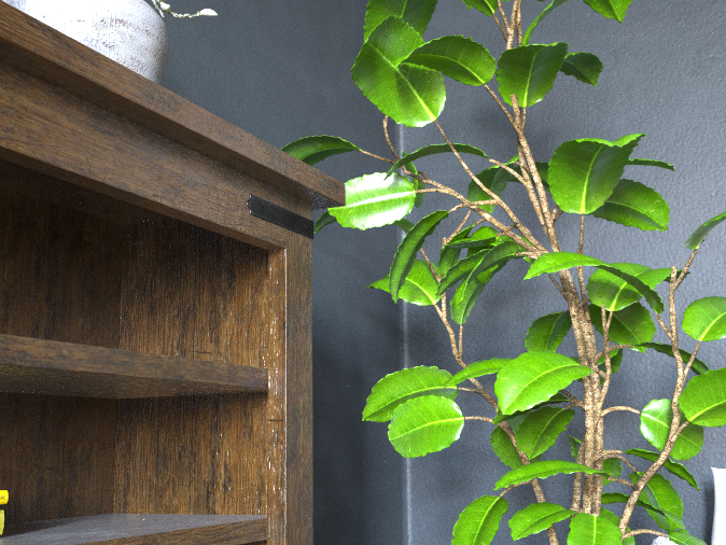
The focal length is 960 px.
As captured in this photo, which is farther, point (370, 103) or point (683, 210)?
point (370, 103)

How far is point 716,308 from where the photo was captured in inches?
66.7

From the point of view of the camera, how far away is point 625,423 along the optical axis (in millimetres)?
2680

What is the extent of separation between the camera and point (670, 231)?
271cm

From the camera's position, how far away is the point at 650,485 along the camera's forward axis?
1.74 meters

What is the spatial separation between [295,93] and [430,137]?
69 cm

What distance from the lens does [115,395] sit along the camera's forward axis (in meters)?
1.63

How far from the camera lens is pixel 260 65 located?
7.79 ft

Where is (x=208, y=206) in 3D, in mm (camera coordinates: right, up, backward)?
(-218, 94, -1359)

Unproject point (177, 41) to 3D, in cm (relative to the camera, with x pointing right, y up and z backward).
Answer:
(-40, 50, -206)

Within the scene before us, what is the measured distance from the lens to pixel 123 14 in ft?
4.34

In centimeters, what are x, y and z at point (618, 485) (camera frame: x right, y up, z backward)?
(72, -60, -266)

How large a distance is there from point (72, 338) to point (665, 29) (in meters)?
2.00

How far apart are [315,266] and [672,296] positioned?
116 cm

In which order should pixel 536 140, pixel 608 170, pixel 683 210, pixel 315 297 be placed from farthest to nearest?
pixel 536 140 → pixel 683 210 → pixel 315 297 → pixel 608 170

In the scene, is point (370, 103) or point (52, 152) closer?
point (52, 152)

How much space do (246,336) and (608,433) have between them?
1442mm

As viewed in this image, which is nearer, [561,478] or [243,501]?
[243,501]

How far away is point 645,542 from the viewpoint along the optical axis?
8.55ft

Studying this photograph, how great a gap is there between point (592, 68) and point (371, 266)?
3.38ft

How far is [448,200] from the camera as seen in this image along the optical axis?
303 centimetres

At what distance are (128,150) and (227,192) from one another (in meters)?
0.22

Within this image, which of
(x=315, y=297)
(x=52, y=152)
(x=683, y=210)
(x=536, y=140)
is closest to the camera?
(x=52, y=152)
